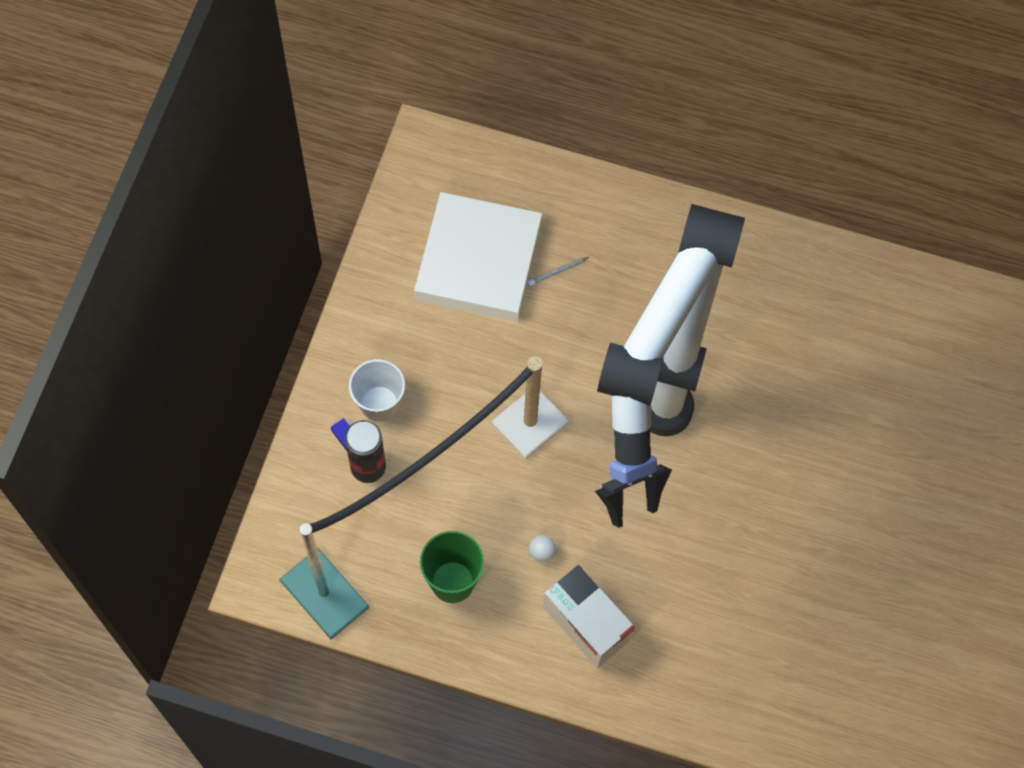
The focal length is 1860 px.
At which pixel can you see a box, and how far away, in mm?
[478,257], 2857 mm

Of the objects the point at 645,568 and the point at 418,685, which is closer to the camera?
the point at 645,568

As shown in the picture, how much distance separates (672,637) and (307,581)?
20.95 inches

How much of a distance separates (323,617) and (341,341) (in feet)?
1.429

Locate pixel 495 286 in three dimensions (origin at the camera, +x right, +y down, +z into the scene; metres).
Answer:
(-0.025, -0.149, 2.839)

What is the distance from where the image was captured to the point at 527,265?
285.3 cm

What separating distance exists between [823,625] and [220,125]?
1148 mm

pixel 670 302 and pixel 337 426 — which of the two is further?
pixel 337 426

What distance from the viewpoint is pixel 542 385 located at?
9.258ft

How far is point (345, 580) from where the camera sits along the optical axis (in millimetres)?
2690

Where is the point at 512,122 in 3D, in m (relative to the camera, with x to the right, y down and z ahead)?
(0.001, -0.540, 3.850)

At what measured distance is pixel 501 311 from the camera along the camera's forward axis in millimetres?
2835

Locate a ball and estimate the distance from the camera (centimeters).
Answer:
(542, 548), 268.7 centimeters

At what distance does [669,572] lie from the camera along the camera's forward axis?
2.718 meters

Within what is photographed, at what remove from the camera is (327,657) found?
3.433 meters

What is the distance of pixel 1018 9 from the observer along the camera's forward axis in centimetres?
397.3

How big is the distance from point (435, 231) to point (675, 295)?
0.673 meters

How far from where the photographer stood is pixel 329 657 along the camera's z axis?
3433 mm

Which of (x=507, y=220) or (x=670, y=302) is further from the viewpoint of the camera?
(x=507, y=220)
